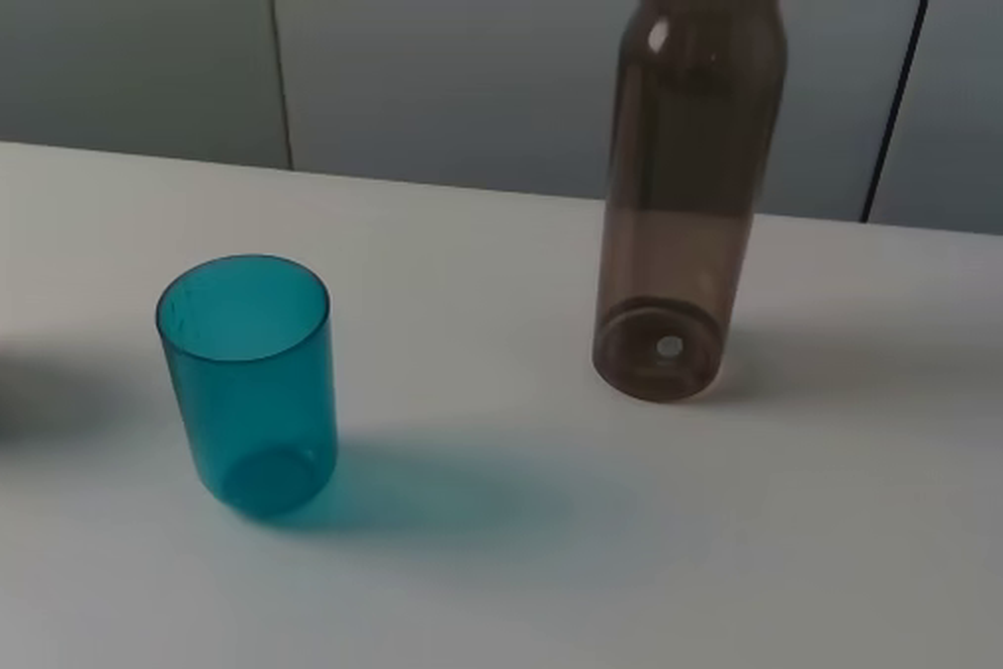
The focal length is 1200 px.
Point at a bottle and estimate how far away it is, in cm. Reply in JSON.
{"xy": [685, 196], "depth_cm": 50.7}
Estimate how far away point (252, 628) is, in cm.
48.5
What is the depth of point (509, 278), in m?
0.649
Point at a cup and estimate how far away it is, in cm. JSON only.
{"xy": [254, 386], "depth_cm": 48.0}
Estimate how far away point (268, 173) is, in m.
0.720
